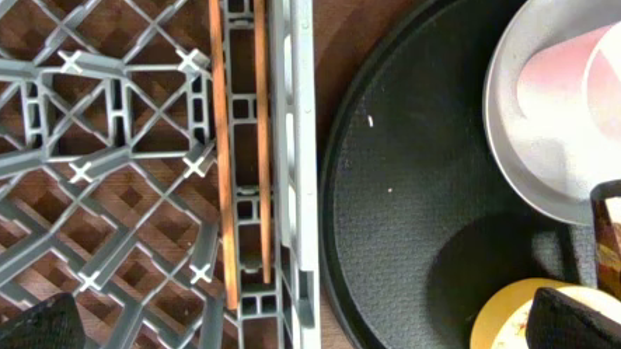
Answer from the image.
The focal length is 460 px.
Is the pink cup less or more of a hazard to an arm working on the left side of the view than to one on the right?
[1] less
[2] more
1

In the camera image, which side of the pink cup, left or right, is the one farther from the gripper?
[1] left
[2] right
2

